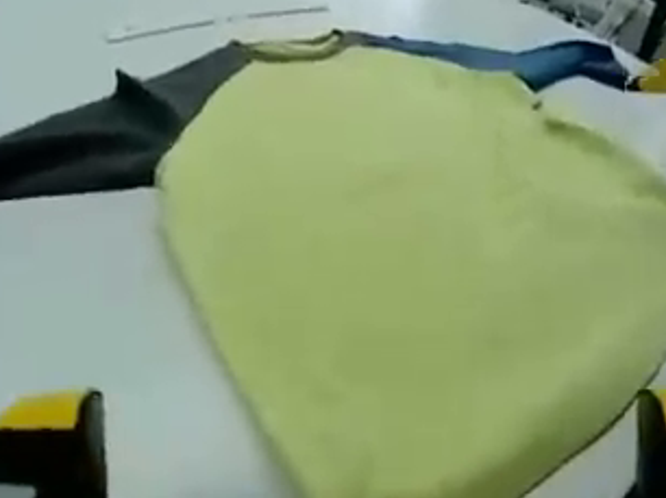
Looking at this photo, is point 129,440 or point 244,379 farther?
point 244,379

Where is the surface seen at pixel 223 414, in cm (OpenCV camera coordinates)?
(-4.5, 6.8, 17.6)

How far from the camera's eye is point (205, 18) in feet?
1.676

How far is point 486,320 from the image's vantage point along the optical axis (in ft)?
0.702

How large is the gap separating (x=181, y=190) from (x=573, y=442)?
0.248 m

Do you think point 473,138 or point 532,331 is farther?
point 473,138

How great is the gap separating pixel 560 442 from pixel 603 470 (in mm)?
26

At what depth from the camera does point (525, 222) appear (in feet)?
0.877

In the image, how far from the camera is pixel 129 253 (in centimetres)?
23.3

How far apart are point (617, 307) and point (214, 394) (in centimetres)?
21.2

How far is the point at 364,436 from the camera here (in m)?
0.169

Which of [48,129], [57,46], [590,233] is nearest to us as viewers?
[590,233]

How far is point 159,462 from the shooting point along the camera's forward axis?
15.7 cm

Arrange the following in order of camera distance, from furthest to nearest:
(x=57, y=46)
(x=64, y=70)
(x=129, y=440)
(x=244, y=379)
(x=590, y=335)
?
(x=57, y=46), (x=64, y=70), (x=590, y=335), (x=244, y=379), (x=129, y=440)

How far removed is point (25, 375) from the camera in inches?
6.79

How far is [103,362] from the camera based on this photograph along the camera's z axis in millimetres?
185

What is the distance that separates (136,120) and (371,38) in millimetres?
283

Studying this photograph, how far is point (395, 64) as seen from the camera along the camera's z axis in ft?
1.374

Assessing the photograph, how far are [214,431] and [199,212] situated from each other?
128 millimetres

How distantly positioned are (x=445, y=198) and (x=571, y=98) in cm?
26.7

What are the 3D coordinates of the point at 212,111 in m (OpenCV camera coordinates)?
(-0.093, -0.103, 0.332)

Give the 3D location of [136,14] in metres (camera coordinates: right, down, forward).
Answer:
(-0.274, -0.310, 0.525)

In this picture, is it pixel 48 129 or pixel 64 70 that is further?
pixel 64 70
